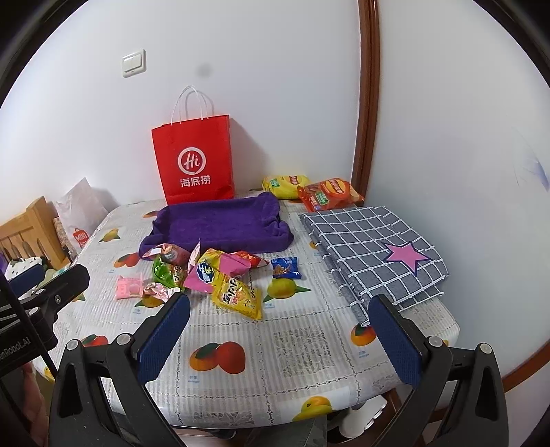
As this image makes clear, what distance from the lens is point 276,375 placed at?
9.46 inches

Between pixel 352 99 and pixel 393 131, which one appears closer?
pixel 393 131

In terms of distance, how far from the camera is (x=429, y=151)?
432 millimetres

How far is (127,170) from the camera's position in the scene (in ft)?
2.02

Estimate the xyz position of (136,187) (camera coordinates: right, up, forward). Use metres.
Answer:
(-0.545, 0.176, 0.664)

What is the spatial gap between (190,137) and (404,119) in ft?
2.08

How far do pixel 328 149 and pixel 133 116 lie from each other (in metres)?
0.72

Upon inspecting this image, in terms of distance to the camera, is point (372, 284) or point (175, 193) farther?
point (175, 193)

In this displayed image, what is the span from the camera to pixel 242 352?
26.9 centimetres

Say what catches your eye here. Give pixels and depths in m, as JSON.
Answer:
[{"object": "yellow bag", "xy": [237, 297], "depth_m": 0.311}, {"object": "pink star", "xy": [408, 257], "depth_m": 0.394}]

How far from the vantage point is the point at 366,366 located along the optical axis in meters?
0.24

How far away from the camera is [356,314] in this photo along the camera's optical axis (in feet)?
1.02

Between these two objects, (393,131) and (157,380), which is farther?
(393,131)

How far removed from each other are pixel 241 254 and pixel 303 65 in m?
0.63

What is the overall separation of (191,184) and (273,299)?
1.442ft

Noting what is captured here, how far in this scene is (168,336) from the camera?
80mm

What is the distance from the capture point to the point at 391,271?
0.36 m

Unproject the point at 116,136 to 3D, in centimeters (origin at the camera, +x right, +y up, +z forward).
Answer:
(-58.4, 35.0, 53.1)
